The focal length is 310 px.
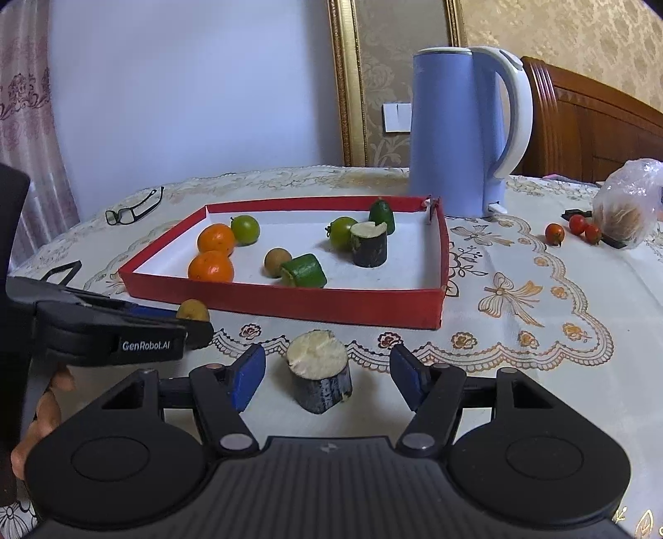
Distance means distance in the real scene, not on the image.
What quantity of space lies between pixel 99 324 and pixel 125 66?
125.6 cm

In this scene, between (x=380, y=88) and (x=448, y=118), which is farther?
(x=380, y=88)

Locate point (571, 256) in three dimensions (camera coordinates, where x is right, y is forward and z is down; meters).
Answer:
(0.275, 0.271, -0.023)

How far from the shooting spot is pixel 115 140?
93.0 centimetres

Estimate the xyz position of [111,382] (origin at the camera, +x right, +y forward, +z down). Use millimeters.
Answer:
(-167, 186, 81)

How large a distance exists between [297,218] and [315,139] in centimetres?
67.1

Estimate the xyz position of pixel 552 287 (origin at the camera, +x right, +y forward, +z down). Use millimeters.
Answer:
(210, 234, 10)

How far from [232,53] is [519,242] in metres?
1.007

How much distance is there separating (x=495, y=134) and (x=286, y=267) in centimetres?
30.6

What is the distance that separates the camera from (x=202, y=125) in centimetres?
92.2

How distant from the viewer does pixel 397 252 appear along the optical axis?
30.9 cm

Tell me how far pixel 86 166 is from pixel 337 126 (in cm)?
107.0

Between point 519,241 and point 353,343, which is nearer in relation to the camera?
point 353,343

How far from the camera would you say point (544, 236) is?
320 millimetres

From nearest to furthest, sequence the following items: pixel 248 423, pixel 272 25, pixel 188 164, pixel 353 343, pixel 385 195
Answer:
pixel 248 423
pixel 353 343
pixel 385 195
pixel 272 25
pixel 188 164

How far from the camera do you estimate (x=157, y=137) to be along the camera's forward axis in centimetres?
93.7

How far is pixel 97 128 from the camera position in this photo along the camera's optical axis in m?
0.895

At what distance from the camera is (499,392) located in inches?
2.79

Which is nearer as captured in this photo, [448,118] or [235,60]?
[448,118]

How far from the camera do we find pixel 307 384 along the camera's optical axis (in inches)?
6.16

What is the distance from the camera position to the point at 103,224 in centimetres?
56.8

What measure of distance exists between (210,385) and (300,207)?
331 mm

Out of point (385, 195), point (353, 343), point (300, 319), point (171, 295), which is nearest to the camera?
point (353, 343)
